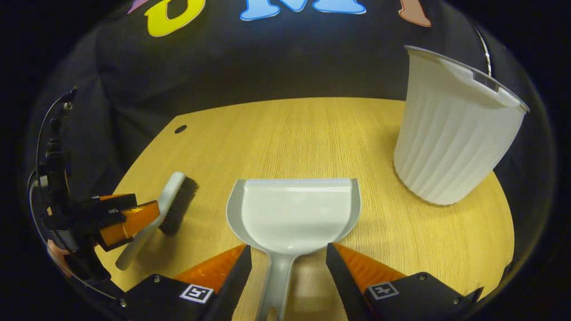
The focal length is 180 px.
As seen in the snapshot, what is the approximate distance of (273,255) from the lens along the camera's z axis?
18.5cm

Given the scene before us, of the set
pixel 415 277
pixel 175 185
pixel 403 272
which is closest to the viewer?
pixel 415 277

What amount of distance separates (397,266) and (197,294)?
231 millimetres

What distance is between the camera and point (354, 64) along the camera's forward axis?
1.305ft

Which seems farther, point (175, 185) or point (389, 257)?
point (175, 185)

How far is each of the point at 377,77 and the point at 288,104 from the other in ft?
0.919

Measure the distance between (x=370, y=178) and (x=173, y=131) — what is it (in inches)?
22.31

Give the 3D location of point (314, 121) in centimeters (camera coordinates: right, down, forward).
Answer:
(6.8, -10.3, 39.9)

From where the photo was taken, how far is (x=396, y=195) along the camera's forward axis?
8.98 inches

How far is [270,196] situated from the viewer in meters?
0.256

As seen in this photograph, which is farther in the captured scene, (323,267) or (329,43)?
(329,43)

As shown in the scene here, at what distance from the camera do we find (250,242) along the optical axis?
198 millimetres

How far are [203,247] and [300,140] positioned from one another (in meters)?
0.285

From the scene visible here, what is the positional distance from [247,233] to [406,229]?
22.3 cm

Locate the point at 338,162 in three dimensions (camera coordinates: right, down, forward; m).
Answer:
(0.093, 0.004, 0.298)

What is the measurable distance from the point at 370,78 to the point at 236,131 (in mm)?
406

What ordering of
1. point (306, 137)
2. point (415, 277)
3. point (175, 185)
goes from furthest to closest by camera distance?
1. point (306, 137)
2. point (175, 185)
3. point (415, 277)

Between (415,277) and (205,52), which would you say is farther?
(205,52)

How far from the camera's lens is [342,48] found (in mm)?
366

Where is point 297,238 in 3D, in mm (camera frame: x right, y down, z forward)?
(15, 113, 205)

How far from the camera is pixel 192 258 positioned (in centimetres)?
19.5

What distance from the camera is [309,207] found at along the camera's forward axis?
23.6 cm

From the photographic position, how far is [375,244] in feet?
0.617
